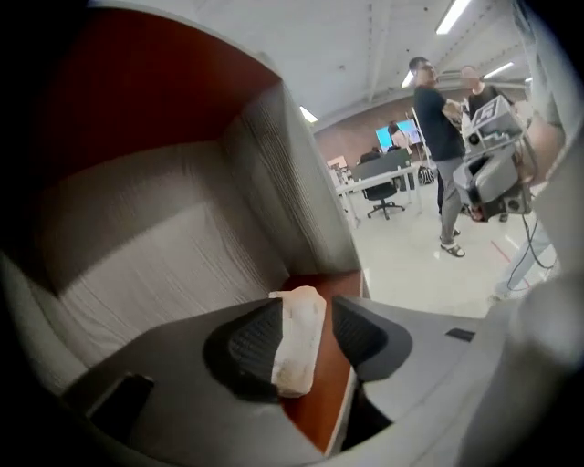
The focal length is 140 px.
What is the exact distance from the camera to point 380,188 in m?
1.748

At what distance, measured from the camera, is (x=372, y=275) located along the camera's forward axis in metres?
1.126

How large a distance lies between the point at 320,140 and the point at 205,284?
5.108 meters

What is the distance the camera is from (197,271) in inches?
5.49

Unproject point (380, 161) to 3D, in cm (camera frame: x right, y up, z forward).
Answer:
(110.0, 92.6, 154.5)

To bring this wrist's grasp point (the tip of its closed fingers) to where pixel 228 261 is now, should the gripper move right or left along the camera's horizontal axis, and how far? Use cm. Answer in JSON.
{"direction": "left", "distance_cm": 10.3}

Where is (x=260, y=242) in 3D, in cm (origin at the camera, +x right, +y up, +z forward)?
(-6.2, -1.7, 22.3)

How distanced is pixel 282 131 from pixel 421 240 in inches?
66.01

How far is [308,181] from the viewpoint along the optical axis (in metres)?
0.168

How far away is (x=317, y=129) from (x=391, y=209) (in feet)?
12.068

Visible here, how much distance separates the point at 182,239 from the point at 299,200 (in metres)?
0.154

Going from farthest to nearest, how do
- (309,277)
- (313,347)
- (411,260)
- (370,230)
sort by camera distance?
1. (370,230)
2. (411,260)
3. (309,277)
4. (313,347)

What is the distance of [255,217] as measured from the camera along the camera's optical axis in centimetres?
22.1

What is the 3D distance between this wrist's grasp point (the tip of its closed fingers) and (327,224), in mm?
105

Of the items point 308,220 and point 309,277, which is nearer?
point 308,220

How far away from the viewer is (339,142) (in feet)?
12.928

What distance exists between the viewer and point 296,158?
15.9 cm

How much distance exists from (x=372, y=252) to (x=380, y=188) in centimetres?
98.7

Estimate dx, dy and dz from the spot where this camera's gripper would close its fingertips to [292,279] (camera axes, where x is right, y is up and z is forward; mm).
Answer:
(-18, -35, 136)

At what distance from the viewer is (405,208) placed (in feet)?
5.962

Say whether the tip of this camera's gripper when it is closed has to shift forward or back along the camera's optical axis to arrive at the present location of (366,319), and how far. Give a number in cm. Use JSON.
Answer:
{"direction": "back", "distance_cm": 4.5}

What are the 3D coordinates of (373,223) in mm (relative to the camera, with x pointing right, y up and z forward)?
(1107, 114, 1859)

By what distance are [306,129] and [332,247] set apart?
6.37 inches

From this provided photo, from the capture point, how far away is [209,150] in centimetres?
16.7

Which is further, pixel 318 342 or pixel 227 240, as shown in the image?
pixel 227 240

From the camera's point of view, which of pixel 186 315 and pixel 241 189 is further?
pixel 241 189

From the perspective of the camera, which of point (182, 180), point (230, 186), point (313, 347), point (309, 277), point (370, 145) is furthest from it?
point (370, 145)
